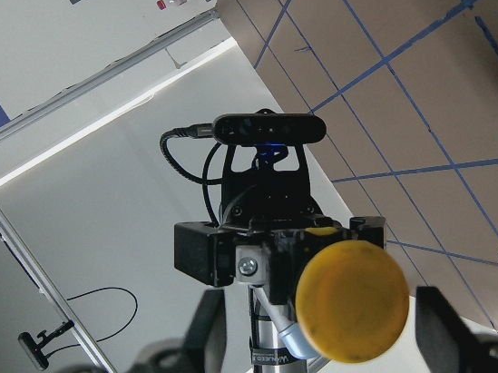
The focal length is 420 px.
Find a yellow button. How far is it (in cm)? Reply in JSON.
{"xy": [353, 290], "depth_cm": 13.5}
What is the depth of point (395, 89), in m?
0.81
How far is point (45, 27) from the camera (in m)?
2.37
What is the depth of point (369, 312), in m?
0.13
